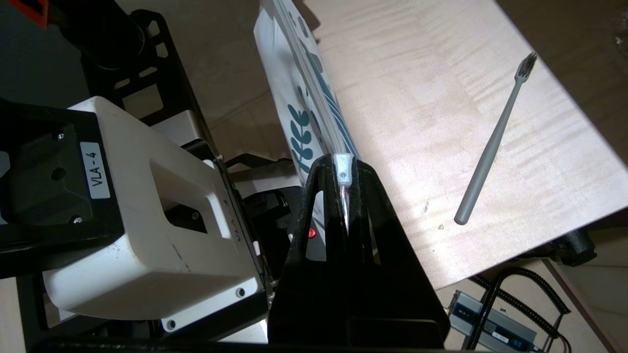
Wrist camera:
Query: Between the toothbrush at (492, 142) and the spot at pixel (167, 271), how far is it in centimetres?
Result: That's roughly 29.0 cm.
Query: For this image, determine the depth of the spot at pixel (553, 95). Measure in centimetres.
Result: 29.6 cm.
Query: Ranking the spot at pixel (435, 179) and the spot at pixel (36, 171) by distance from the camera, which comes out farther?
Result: I think the spot at pixel (435, 179).
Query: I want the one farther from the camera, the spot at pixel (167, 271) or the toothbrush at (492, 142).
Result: Probably the toothbrush at (492, 142).
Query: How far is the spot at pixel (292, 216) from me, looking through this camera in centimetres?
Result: Maybe 87.6 cm.
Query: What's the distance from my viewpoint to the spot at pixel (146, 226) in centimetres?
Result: Roughly 21.3 cm from the viewpoint.
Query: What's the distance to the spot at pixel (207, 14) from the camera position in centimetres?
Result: The depth is 142.1 cm.
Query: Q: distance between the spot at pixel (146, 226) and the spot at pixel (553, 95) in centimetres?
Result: Approximately 36.3 cm.
